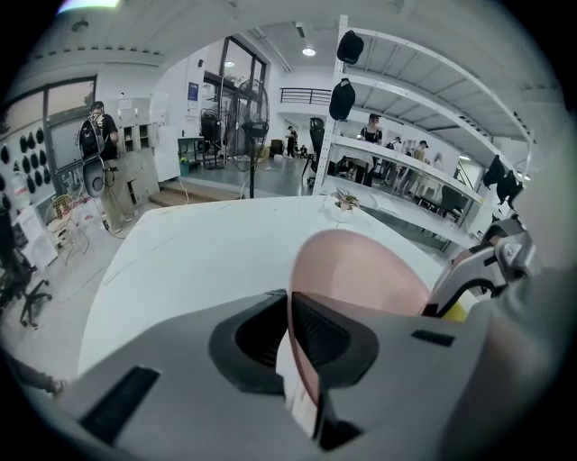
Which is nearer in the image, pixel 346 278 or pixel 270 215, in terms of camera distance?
pixel 346 278

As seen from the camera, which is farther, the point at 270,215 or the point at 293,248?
the point at 270,215

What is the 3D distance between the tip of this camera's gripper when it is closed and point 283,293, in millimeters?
15

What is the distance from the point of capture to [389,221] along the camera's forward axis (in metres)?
0.873

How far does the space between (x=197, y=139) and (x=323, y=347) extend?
13.288ft

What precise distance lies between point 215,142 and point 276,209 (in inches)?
161.31

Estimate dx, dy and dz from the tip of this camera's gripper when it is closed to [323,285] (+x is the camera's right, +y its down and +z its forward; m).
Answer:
(0.034, 0.017, 0.042)

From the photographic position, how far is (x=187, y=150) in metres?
2.507

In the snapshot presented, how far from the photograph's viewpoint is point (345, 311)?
0.072m

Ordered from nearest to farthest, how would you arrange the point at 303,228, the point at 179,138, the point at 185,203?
1. the point at 303,228
2. the point at 185,203
3. the point at 179,138

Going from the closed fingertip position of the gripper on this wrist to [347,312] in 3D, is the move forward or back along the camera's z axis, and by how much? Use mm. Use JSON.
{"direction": "back", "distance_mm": 40}

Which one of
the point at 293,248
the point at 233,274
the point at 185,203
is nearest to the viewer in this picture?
the point at 233,274

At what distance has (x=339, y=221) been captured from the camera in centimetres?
36.3

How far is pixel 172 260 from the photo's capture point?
18.3 cm

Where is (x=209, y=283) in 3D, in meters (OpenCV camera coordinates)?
(-0.110, 0.079, 0.167)

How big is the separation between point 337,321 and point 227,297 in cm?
14.6

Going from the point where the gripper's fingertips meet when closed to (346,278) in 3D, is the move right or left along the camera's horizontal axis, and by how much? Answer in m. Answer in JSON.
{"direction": "right", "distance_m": 0.071}

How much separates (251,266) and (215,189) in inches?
85.02

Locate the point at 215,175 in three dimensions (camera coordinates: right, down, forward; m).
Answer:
(-1.487, -1.056, 2.482)

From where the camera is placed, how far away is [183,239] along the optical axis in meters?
0.227

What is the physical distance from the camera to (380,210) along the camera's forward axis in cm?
81.4

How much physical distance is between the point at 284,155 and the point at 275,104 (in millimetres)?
2466

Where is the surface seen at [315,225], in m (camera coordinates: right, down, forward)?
(0.067, -0.003, 0.333)

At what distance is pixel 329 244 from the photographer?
0.176 meters

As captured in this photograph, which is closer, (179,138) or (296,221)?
(296,221)

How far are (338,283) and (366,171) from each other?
2.299m

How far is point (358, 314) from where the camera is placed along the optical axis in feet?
0.213
